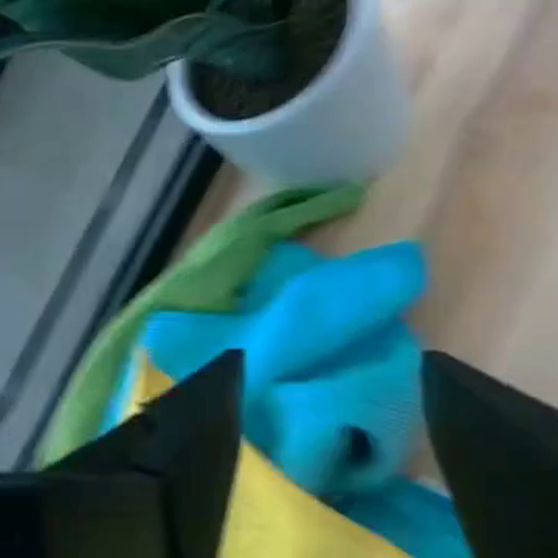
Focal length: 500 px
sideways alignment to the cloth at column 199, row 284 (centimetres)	left by 5.4
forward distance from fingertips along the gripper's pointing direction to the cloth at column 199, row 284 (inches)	5.2
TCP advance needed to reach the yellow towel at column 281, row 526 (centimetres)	4.6
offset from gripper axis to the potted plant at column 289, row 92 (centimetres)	left by 1.0, then up by 5.9
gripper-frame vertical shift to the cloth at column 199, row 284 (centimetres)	down by 2.8
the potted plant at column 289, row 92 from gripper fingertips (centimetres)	13.6
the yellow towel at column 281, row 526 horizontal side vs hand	left
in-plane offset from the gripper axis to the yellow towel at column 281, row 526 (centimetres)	left by 1.3, then down by 9.1
